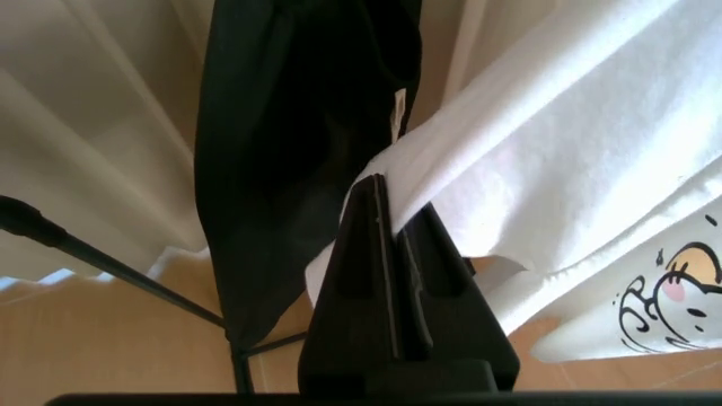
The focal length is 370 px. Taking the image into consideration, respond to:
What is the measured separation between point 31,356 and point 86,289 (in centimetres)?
22.4

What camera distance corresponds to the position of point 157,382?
1029 millimetres

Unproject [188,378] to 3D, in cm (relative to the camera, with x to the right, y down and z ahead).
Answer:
(-48.2, 49.9, 103.2)

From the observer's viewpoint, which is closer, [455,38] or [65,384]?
[455,38]

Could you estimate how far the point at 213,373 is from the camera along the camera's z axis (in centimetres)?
103.5

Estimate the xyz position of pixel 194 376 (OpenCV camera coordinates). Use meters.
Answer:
(-0.467, 0.493, 1.033)

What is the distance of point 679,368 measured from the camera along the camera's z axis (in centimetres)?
100.8

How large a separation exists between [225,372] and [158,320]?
275mm

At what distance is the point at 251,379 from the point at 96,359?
47.4 cm

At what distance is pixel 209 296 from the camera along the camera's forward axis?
1112 mm

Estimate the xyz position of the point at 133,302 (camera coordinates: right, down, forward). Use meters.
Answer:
(-0.711, 0.314, 1.145)

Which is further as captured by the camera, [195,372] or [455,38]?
[195,372]

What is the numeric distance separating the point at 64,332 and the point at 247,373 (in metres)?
0.606

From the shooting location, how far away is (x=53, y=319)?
113.7 centimetres

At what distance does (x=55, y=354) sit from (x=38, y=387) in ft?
0.287

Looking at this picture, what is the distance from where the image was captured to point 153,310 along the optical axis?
1.129 metres

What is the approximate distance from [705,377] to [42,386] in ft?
6.118

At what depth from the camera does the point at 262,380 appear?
1.027 m

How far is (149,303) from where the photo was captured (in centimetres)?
114.1

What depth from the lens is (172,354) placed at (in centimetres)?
106.3
